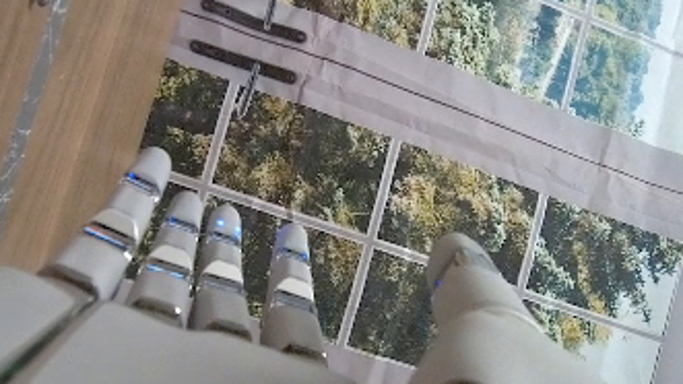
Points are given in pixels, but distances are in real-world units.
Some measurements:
The distance separating the spot at 380,273 and the spot at 624,275 is roughly 12.4 inches.
The camera's distance to the spot at 622,341 comes out to 23.7 inches.
Relative to the camera, the spot at 651,257 sits at a depth of 24.3 inches.
